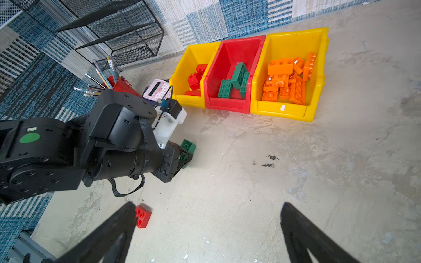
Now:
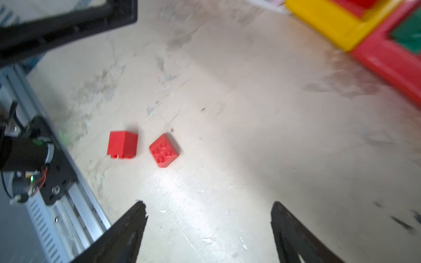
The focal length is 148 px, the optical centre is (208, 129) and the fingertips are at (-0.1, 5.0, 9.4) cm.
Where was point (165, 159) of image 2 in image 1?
[141, 220]
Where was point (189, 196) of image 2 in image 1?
[166, 234]
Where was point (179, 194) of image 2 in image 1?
[159, 237]
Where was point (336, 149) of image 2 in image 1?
[225, 150]
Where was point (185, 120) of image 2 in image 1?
[149, 191]
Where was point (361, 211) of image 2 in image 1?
[250, 172]
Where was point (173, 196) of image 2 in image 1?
[156, 242]
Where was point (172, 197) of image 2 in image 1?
[156, 243]
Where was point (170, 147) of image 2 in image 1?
[142, 210]
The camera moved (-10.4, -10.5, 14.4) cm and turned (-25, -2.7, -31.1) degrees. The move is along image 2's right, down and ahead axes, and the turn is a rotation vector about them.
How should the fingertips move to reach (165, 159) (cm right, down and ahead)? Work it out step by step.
In image 1: (141, 220)
Lens distortion: small, but non-square pixels can throw off triangulation
Depth by eye ≈ 23.5 cm
Right of the camera ≈ -6.8 cm
Down from the camera ≈ 4.5 cm
From the fingertips = (right, down, depth) - fingertips = (-6.8, 4.5, 23.5) - (-0.1, 5.0, 9.4) = (-6.7, -0.5, 14.1) cm
Would the fingertips close on that exact spot? no
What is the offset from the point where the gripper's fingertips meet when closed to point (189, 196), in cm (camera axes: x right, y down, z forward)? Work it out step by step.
In image 1: (166, 234)
Lens distortion: small
With the camera's turn undone = (166, 234) rotated by (25, 2.7, 31.1) degrees = (154, 130)
Parallax in y = 130 - 196 = -66 px
Pixels from centre = 130 - 129 = 1 px
Depth = (focal length · move down - pixels from centre · move ahead) / parallax = (148 · (-10.5) - 1 · 14.4) / (-66) = (-1554 - 14.4) / (-66) = -1568.4 / (-66) = 23.8 cm
Right of the camera ≈ -2.9 cm
Down from the camera ≈ 10.1 cm
From the fingertips = (right, down, depth) - fingertips = (-2.9, 10.1, 23.8) - (-0.1, 5.0, 9.4) = (-2.8, 5.1, 14.4) cm
Would the fingertips close on that exact spot? no
